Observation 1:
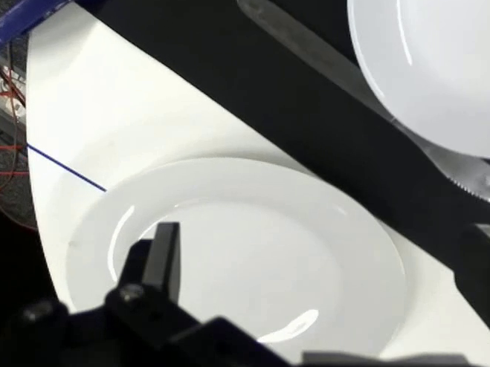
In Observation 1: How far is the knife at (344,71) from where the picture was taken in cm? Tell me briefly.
About 28.7 cm.

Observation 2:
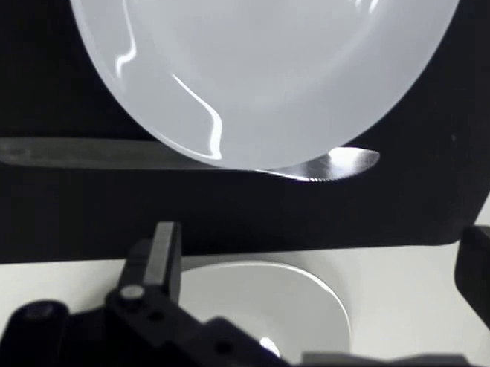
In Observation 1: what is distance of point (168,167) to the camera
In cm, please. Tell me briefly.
Estimated at 31.1 cm.

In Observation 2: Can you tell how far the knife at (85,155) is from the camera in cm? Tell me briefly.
Somewhere near 22.9 cm.

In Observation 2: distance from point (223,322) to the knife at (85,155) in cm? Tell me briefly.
The distance is about 15.5 cm.

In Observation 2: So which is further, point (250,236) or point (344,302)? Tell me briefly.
Point (344,302) is further away.

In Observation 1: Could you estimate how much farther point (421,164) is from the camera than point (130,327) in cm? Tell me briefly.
by 21.9 cm

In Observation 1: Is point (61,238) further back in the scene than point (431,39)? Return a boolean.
True

